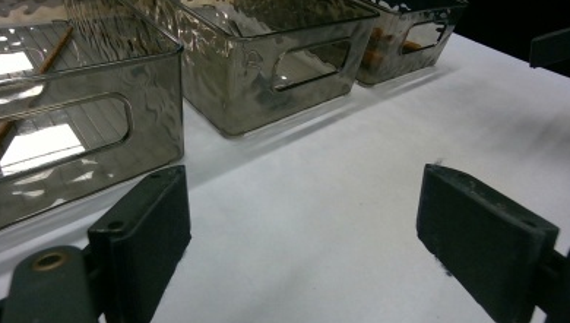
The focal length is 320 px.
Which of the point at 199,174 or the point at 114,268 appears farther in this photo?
the point at 199,174

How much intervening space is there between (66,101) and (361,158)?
7.47 inches

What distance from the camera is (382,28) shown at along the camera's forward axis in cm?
29.2

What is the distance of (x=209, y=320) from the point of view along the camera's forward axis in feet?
0.456

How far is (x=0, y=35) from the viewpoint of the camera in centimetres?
29.1

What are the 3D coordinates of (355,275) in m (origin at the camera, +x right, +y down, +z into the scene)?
(0.037, 0.060, 0.168)

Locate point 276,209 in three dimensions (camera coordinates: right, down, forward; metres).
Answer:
(-0.005, 0.029, 0.193)

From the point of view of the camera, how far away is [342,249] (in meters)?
0.179

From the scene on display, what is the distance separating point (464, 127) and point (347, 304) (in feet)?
0.756

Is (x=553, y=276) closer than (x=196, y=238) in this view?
Yes

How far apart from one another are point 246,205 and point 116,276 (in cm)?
13.0

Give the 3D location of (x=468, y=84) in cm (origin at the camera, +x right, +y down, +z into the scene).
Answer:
(22.2, -9.4, 38.5)

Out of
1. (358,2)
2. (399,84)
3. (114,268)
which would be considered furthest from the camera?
(399,84)

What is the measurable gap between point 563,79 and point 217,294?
555 millimetres

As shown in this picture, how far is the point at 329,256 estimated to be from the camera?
0.174m

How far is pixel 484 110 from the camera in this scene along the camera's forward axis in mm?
339

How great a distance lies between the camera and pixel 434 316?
0.159 meters

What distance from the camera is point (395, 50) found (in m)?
0.319

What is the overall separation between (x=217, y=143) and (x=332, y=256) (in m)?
0.113

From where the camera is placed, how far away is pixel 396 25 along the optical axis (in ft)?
0.959

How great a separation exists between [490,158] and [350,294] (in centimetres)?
19.6

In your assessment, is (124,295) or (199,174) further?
(199,174)

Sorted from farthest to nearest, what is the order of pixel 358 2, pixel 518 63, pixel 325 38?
pixel 518 63 > pixel 358 2 > pixel 325 38
